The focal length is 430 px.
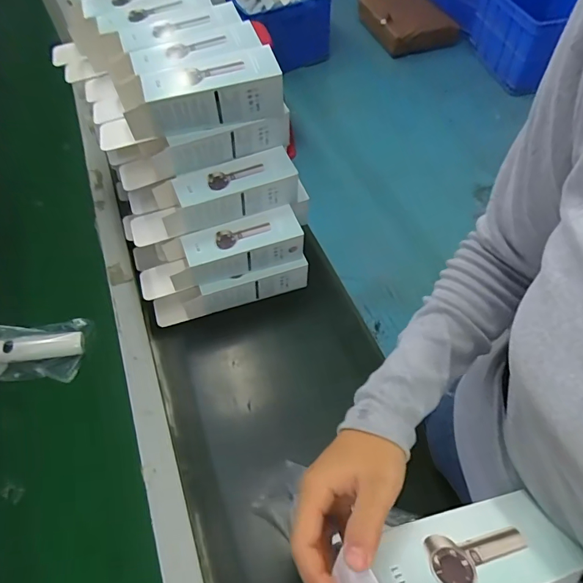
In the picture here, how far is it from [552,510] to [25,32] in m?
1.32

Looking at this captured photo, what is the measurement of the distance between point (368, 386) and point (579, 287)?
16.9cm

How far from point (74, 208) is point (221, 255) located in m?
0.78

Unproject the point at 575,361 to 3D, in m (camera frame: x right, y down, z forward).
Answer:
(0.134, 0.033, 0.205)

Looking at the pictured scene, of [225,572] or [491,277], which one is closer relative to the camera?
[491,277]

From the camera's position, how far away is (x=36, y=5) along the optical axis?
0.99 metres

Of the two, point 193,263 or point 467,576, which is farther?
point 193,263

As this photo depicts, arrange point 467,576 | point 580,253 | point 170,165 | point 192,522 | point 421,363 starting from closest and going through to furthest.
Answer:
point 580,253, point 467,576, point 421,363, point 192,522, point 170,165

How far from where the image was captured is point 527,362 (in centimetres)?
23.5

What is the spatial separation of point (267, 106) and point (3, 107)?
876mm

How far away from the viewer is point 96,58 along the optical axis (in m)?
0.61

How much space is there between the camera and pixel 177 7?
612mm

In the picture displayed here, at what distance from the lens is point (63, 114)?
1.08 m

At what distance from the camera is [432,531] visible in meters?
0.29

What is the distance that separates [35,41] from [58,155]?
265 millimetres

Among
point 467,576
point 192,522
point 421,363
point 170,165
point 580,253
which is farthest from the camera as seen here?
point 170,165

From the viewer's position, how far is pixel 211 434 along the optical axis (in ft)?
1.86

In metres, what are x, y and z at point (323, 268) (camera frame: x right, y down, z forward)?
(0.050, -0.036, 0.675)

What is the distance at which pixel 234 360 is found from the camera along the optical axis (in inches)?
24.24

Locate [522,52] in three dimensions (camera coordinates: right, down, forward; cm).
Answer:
(113.6, -117.2, 213.6)

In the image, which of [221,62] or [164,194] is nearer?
[221,62]

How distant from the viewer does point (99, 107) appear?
59.2 centimetres

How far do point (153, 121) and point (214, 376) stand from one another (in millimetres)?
335
